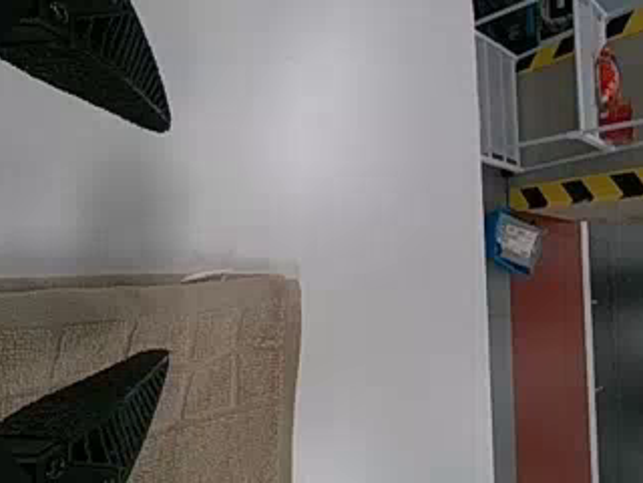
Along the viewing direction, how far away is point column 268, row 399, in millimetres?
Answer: 252 mm
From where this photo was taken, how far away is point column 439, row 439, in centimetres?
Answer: 34.8 cm
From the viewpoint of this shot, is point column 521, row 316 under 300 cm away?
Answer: yes
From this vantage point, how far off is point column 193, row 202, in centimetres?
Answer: 23.9 cm
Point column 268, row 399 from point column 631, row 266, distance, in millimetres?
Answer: 3590 mm
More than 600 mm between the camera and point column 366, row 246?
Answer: no
